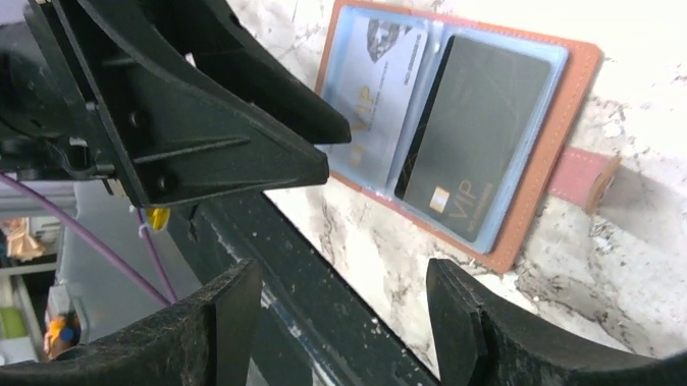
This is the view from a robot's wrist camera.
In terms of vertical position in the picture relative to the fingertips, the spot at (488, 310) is further down.
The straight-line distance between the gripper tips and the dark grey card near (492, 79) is 11.1 centimeters.
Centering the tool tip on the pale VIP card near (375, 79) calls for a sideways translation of 1.4 centimeters to the right.
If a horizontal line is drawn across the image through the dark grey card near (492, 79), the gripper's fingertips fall below it.
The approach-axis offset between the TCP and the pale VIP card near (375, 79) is 13.0 centimeters.
